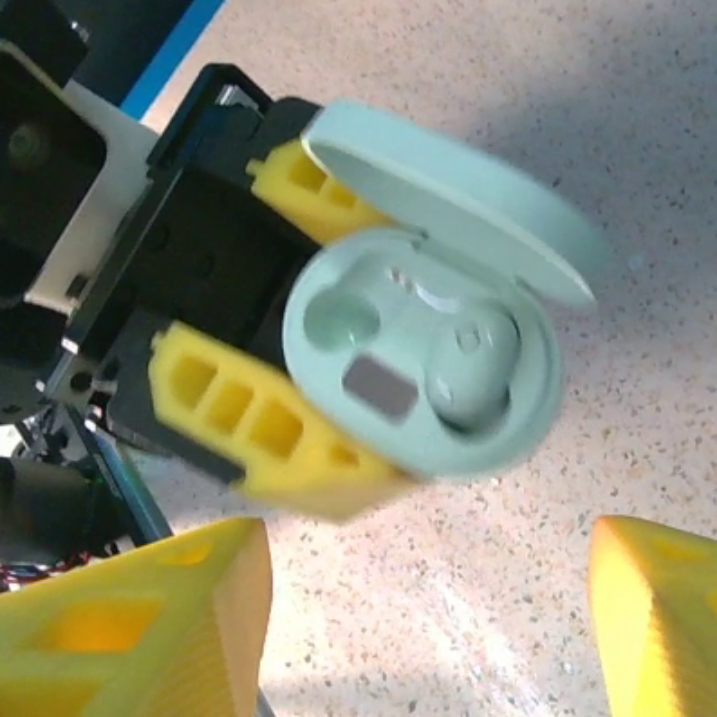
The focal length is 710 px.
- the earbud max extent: 2 cm.
